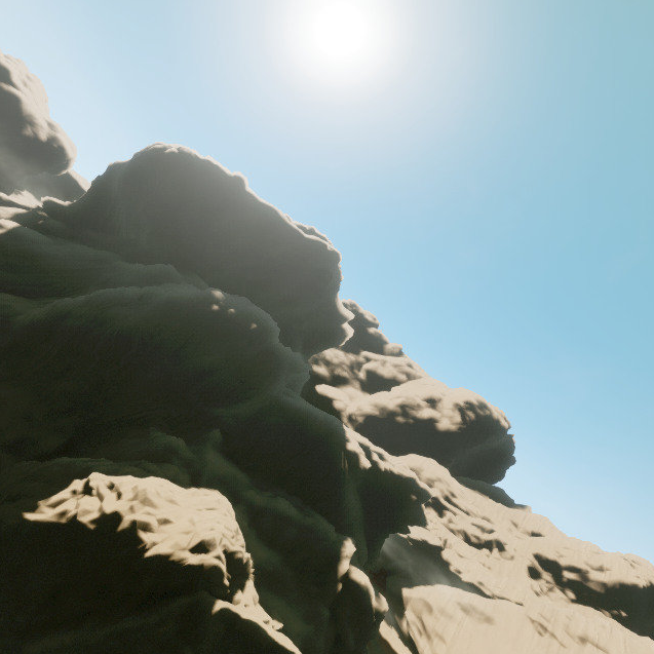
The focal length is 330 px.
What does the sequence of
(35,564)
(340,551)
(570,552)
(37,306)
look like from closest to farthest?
1. (35,564)
2. (340,551)
3. (37,306)
4. (570,552)

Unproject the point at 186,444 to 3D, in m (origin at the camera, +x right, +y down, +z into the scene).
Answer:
(-12.40, 10.31, 28.97)

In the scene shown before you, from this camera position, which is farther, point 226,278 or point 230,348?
point 226,278

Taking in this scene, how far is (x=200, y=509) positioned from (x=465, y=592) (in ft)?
153

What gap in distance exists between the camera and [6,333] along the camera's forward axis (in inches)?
1143

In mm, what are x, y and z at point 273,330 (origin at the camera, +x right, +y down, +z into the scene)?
(-5900, 335, 36258)

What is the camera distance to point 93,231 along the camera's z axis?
1941 inches

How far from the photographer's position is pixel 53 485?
17.9 meters

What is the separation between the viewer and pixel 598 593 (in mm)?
48233

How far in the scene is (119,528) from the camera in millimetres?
15537

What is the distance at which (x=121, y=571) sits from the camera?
610 inches

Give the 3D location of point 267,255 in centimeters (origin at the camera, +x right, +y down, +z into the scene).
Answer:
(-917, -1105, 5049)

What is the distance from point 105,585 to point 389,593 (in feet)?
151

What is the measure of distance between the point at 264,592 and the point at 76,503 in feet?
41.7

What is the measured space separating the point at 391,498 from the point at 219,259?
41.3 metres

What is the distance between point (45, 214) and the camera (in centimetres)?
4703

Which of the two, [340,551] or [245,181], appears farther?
[245,181]

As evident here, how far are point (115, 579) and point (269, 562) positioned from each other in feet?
35.5

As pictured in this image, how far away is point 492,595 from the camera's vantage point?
1759 inches

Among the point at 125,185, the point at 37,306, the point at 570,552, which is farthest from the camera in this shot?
the point at 570,552

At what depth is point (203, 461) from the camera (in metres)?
26.1

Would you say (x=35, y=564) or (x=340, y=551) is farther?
(x=340, y=551)

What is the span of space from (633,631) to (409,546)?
102 ft
